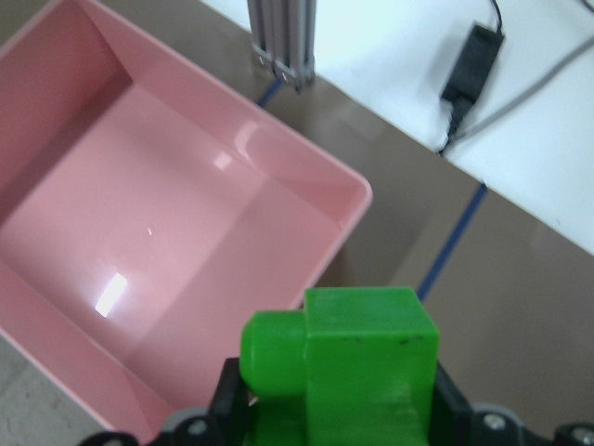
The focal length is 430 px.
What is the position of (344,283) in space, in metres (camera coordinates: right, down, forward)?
(0.040, 0.060, 0.404)

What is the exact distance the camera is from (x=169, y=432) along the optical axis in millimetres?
107

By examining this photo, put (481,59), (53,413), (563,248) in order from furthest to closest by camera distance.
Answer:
(481,59) > (563,248) > (53,413)

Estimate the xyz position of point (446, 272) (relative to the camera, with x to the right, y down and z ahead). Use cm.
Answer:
(13.7, 5.0, 40.8)

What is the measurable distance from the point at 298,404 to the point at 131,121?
39.5 cm

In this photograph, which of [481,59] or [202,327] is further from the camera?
[481,59]

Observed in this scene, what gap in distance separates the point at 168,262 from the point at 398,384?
323 mm

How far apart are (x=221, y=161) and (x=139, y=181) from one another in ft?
0.275

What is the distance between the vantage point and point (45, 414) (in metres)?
0.372

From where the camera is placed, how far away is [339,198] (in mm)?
370

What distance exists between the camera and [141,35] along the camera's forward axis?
354 millimetres

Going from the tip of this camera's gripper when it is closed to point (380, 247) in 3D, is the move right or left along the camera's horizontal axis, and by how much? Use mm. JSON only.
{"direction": "right", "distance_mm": 64}

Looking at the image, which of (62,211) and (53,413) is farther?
(62,211)

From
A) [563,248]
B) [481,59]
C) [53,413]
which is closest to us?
[53,413]

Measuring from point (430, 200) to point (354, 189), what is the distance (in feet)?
0.414

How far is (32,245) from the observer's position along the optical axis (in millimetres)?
412

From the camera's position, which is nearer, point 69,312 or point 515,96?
point 69,312

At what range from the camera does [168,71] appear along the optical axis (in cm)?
37.7

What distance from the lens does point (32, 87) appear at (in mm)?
390

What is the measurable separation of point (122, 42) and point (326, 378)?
377mm

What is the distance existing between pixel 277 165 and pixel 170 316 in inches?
6.70

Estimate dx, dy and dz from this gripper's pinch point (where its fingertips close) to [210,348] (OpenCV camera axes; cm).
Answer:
(-9.4, 5.6, 22.6)

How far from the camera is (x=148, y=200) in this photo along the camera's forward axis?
42.6cm

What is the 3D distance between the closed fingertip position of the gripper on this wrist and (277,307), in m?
0.240

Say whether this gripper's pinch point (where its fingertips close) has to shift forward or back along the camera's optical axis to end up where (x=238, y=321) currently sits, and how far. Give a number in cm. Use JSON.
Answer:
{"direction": "forward", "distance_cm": 23.3}

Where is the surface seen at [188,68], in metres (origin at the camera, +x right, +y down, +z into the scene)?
(-0.092, -0.123, 0.347)

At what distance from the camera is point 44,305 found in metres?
0.388
